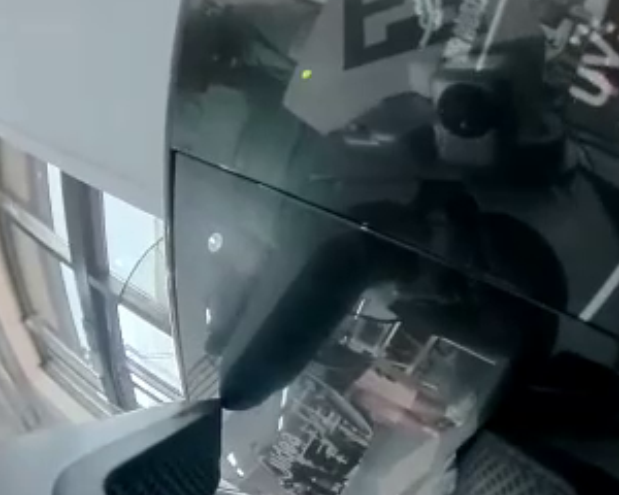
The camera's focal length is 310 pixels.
How far would I have to move to get from the surface at (98,77) to the surface at (77,120) in a straight line?
Options: 54.0 cm | 12.3 cm | 113.4 cm | 25.8 cm
25.8 cm
Quick one: depth of the surface at (89,38)?
Options: 100.2 cm | 201.5 cm
100.2 cm
From this vantage point, how far off is the surface at (77,120)?
Options: 215.8 cm | 118.7 cm
118.7 cm
how much behind the surface at (98,77) is the surface at (62,157)
Options: 27.3 cm | 122.2 cm | 57.7 cm
27.3 cm
How far from the camera would you say the surface at (75,285) is?
Options: 156.6 cm | 98.7 cm | 248.4 cm | 394.2 cm
248.4 cm
Can you see whether the surface at (157,374) or the surface at (100,128) is farther from the camera?
Options: the surface at (157,374) | the surface at (100,128)
the surface at (157,374)
